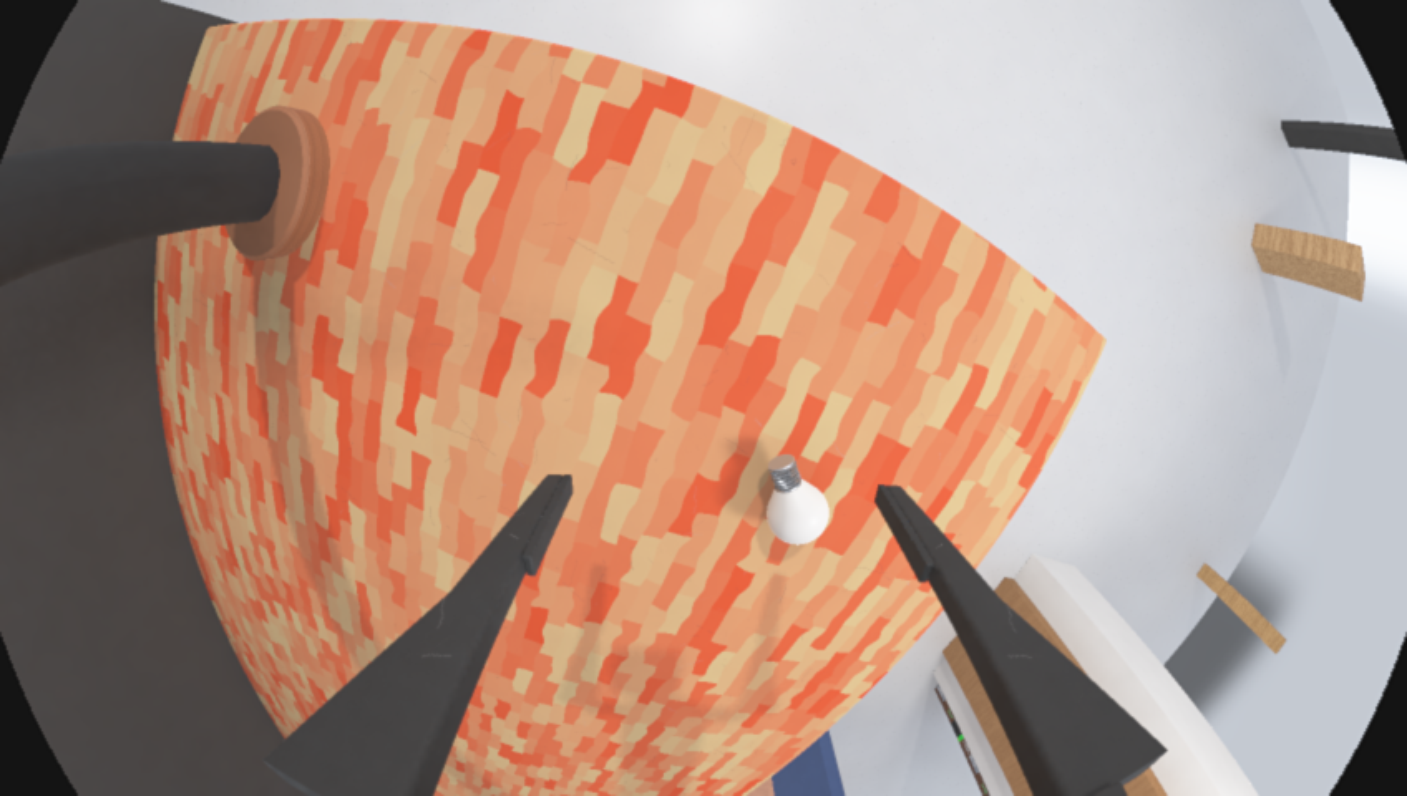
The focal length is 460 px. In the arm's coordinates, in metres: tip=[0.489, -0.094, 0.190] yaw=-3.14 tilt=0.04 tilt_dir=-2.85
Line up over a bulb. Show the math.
Bulb: at (793, 504)
Where the gripper would land: (711, 391)
Gap right in the picture ≈ 0.040 m
Gap up in the picture ≈ -0.047 m
Picture right, in the arm's axes = (cos(yaw), sin(yaw)) = (cos(-3.14), sin(-3.14)) = (-1.000, -0.002)
Picture up, in the arm's axes = (-sin(yaw), cos(yaw)) = (0.002, -1.000)
Move = gap right × picture right + gap up × picture up = 0.040 × (-1.000, -0.002) + (-0.047) × (0.002, -1.000) = (-0.040, 0.047) m
New position = tip + move = (0.489, -0.094) + (-0.040, 0.047) = (0.449, -0.047) m
Distance to move = √((-0.040)² + 0.047²) = 0.062 m
Lined up to begin with (within 0.02 m)? 0.062 ≥ 0.02, so no
